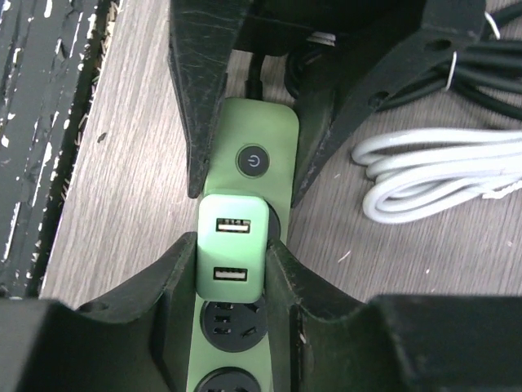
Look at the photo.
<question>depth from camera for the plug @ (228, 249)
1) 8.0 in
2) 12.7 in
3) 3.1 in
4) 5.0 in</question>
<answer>4</answer>
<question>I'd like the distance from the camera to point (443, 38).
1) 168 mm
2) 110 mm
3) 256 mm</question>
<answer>2</answer>
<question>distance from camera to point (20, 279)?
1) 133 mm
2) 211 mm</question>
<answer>2</answer>
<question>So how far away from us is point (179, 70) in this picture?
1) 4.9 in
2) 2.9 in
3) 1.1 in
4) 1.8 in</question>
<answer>1</answer>
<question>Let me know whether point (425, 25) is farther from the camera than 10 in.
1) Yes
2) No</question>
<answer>2</answer>
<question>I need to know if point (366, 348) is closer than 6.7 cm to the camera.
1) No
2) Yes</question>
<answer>2</answer>
